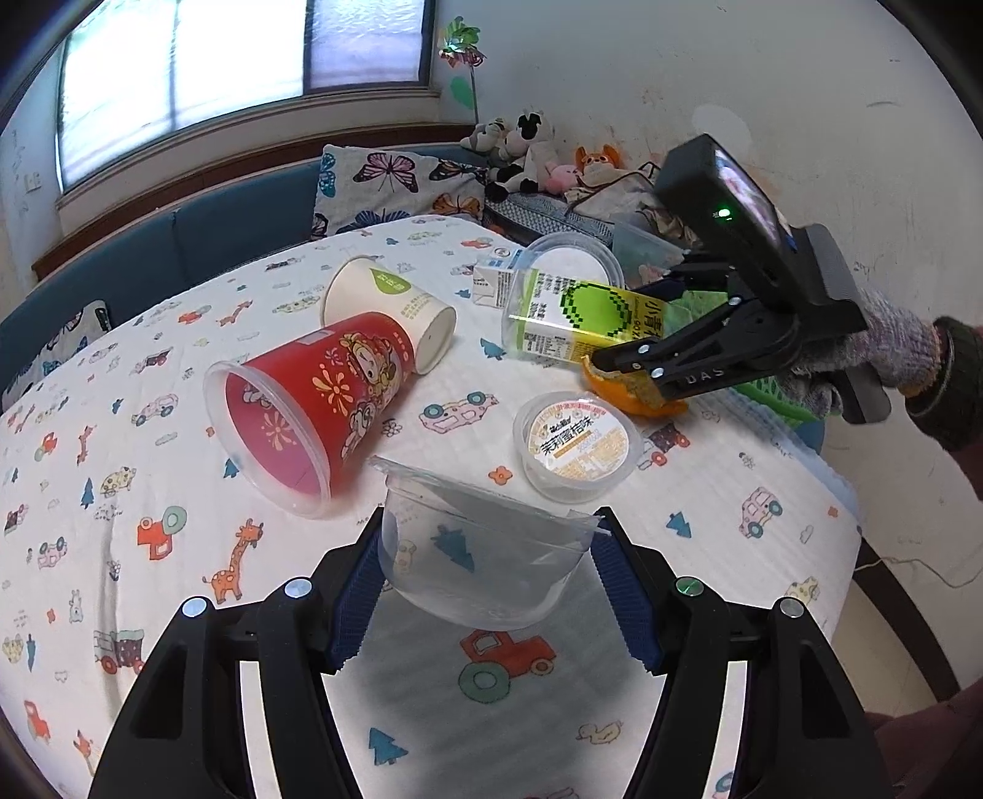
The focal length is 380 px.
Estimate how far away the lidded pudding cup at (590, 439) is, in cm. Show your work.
Physical size ~ 6.8 cm
Opposite edges: (521, 464), (634, 425)
Size in the image = sqrt((634 - 521)**2 + (464 - 425)**2) = 120 px
Depth = focal length * physical size / size in the image = 380 * 6.8 / 120 = 21.5 cm
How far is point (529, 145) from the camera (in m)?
1.098
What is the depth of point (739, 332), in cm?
15.4
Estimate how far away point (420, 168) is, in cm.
103.5
